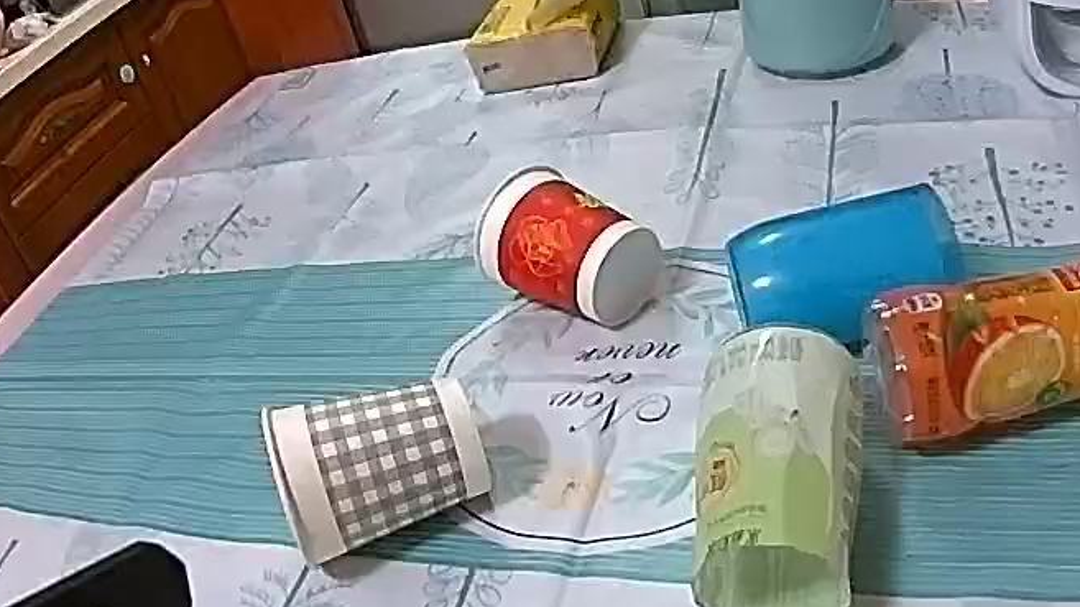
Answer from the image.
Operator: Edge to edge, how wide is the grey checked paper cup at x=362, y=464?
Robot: Approximately 5.7 cm.
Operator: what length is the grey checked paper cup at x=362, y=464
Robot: Estimated 8.6 cm.
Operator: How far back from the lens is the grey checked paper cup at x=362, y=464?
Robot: Around 39.7 cm.
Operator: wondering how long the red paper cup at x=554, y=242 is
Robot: close to 9.8 cm
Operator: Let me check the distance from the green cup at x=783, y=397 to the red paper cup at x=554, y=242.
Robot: Best guess: 17.8 cm.
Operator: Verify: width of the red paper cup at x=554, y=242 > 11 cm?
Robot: Nope.
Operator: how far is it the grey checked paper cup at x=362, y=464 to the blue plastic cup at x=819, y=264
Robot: Roughly 21.4 cm.
